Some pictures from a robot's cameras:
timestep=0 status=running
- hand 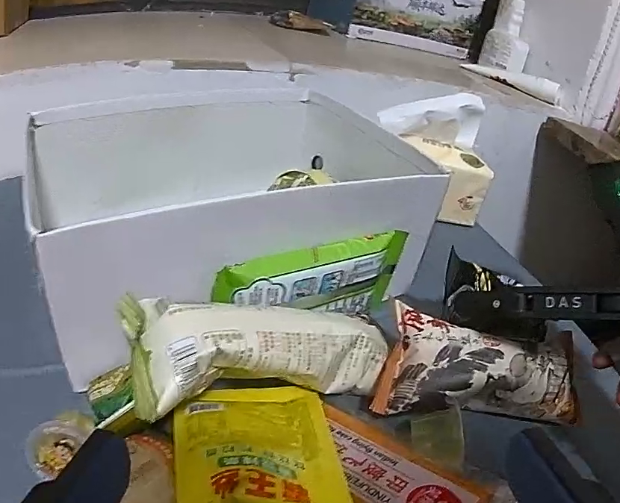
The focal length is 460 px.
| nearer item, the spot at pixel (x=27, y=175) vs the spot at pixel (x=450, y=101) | spot at pixel (x=27, y=175) |
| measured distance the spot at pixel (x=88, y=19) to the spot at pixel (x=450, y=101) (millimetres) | 703 |
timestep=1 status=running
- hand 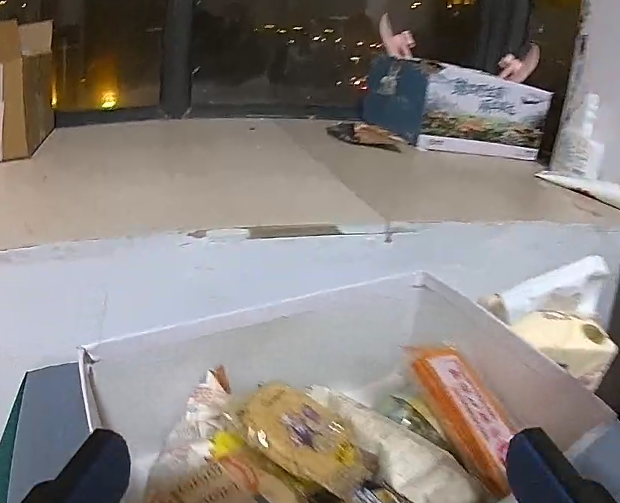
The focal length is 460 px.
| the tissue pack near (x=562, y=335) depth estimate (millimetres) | 392 |
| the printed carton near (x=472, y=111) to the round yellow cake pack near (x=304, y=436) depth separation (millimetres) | 513 |
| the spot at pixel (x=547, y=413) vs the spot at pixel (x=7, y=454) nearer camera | spot at pixel (x=547, y=413) |
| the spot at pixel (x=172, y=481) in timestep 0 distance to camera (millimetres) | 191 |
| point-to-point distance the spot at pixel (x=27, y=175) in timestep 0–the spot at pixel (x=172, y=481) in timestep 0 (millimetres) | 198 |
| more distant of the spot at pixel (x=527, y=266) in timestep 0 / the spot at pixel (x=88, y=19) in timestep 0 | spot at pixel (x=527, y=266) in timestep 0 |
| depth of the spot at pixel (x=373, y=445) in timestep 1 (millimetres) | 288 |
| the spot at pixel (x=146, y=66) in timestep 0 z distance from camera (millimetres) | 468 |
